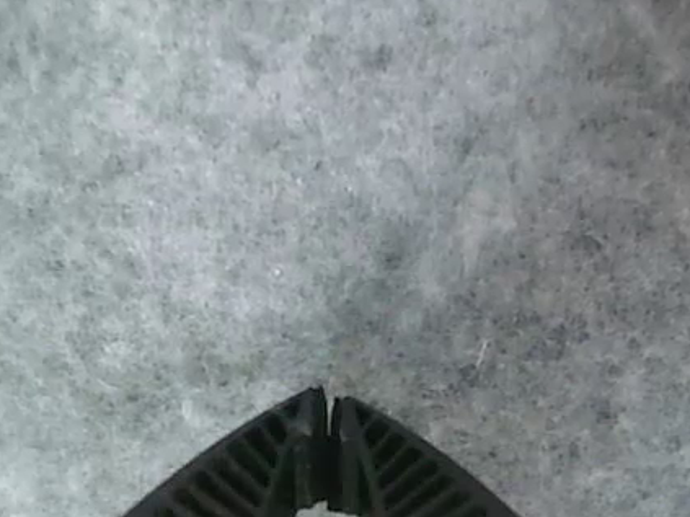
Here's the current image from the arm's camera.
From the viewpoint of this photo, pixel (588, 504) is 14.1 cm away.
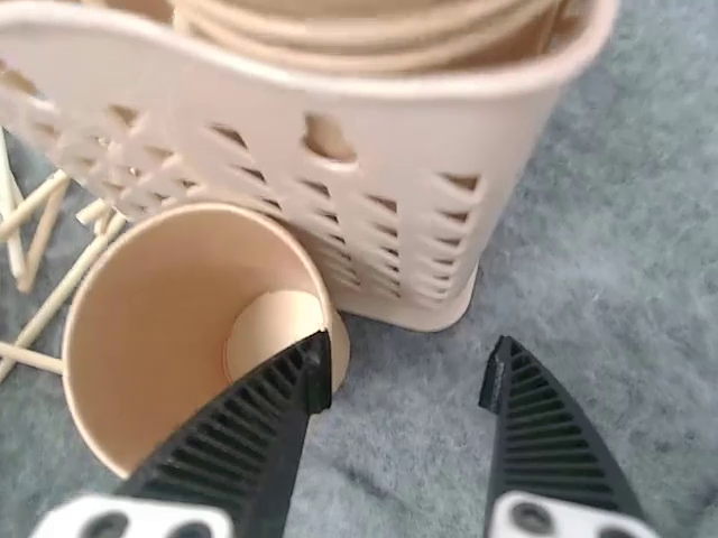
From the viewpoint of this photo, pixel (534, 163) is 24.4 cm away.
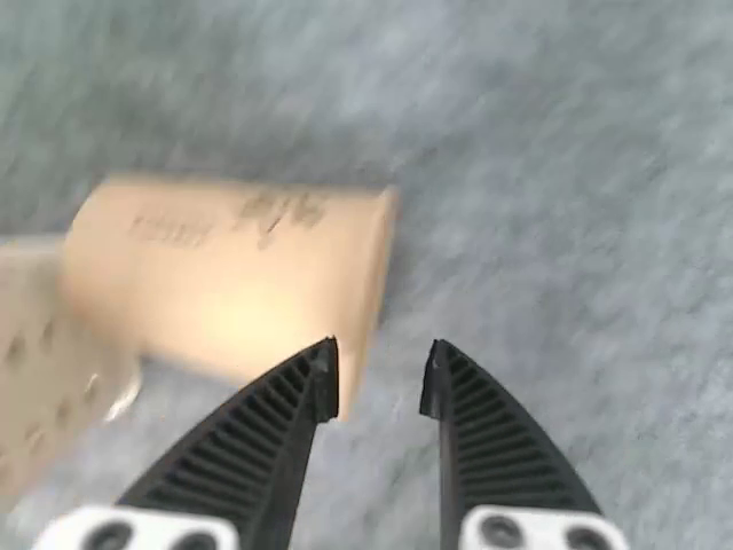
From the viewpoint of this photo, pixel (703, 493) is 21.6 cm away.
